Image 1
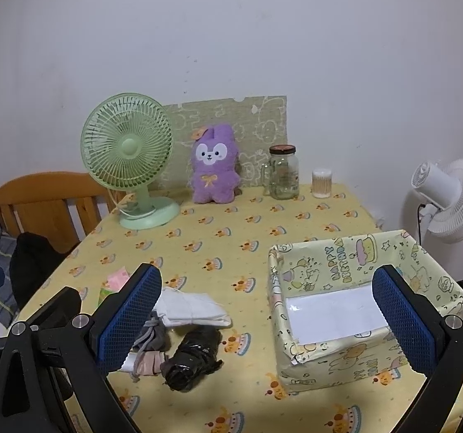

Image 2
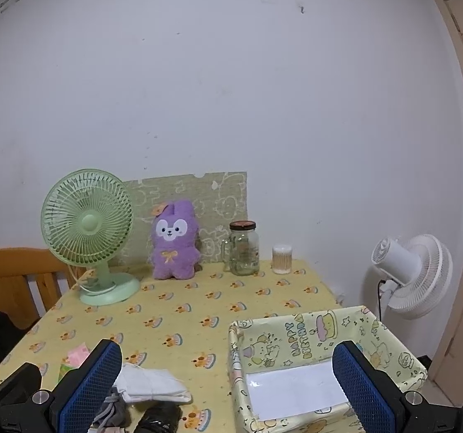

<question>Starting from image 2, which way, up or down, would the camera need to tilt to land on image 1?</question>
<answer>down</answer>
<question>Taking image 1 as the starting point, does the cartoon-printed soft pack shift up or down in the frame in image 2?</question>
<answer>down</answer>
